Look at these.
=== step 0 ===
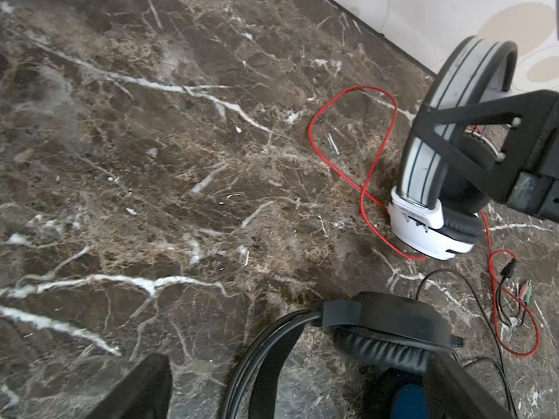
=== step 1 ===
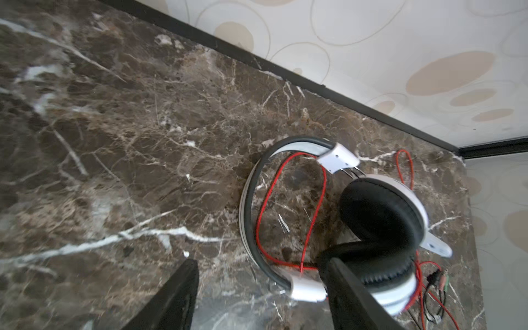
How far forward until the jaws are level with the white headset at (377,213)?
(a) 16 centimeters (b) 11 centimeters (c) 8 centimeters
(b) 11 centimeters
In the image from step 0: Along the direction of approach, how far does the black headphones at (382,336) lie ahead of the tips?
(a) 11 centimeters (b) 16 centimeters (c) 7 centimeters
(a) 11 centimeters
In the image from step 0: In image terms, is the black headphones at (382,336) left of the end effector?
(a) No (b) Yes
(a) No
